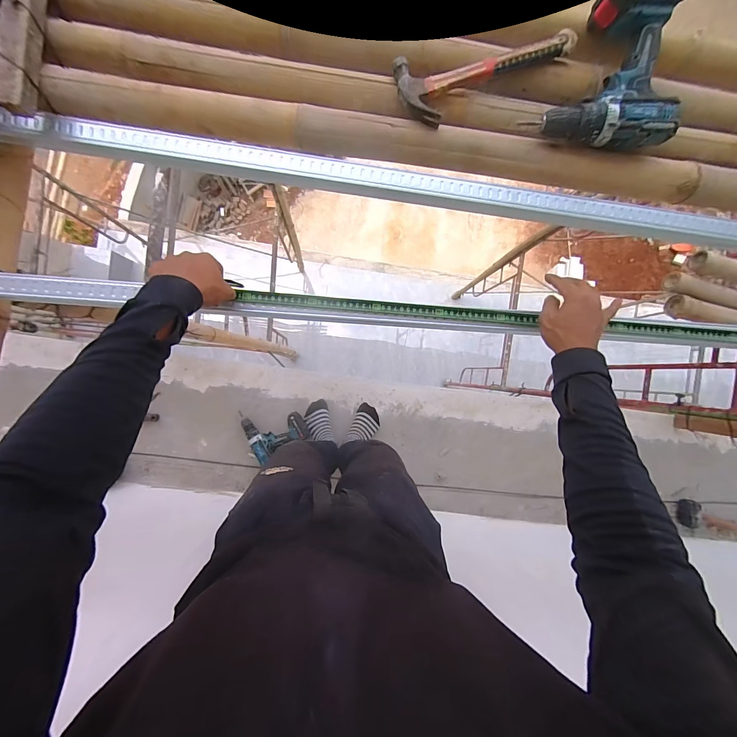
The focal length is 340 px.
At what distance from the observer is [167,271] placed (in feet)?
1.29

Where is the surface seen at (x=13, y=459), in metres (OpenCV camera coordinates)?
(-0.239, 0.062, 0.227)

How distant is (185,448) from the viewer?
124.3 cm

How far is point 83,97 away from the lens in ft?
1.60

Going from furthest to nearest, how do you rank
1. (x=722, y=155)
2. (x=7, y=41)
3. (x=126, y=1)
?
(x=722, y=155), (x=126, y=1), (x=7, y=41)

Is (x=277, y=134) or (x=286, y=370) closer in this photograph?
(x=277, y=134)

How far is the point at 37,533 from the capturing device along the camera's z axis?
0.696ft

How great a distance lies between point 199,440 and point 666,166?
144.2 cm

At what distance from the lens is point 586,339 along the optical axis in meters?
0.44

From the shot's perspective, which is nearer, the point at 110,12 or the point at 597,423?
the point at 597,423

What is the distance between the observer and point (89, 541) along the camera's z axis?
24.0cm

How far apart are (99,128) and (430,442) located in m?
1.26

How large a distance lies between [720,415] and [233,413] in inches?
72.43

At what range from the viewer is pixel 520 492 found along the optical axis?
129.7 cm

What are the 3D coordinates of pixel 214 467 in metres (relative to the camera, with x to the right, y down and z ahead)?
(-0.572, 0.365, 1.249)

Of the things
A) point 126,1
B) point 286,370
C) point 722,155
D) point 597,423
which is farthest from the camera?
point 286,370

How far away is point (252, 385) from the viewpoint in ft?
4.23

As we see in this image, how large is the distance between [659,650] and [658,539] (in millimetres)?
112

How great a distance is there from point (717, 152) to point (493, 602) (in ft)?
3.02

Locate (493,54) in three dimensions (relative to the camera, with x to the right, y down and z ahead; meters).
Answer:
(0.191, -0.480, 0.515)

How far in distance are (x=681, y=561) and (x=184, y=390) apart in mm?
1362

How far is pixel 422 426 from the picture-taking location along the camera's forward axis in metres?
1.36

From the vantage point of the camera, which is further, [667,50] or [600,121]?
[667,50]
